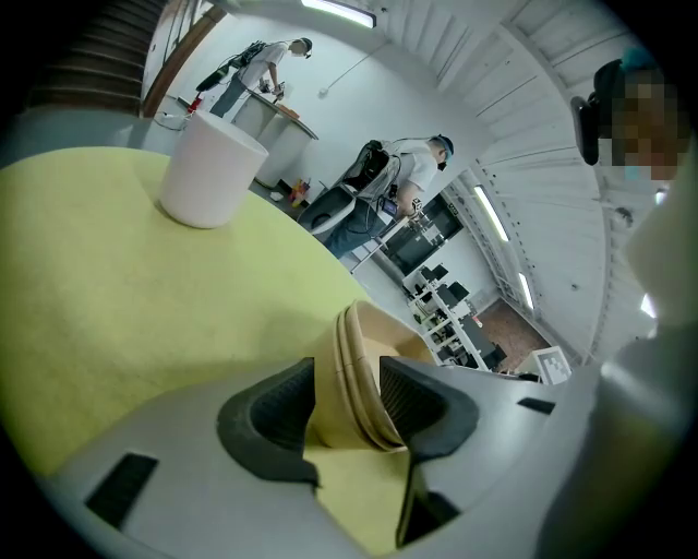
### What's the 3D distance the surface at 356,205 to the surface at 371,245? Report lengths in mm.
683

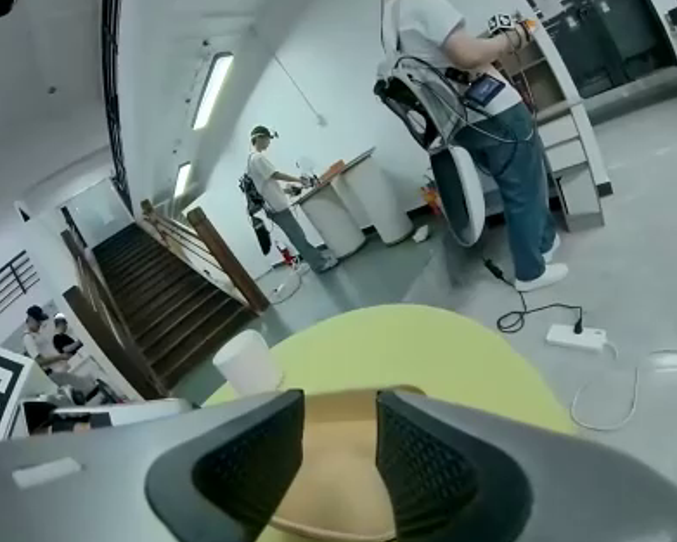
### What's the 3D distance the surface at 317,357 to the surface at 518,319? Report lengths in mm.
1032

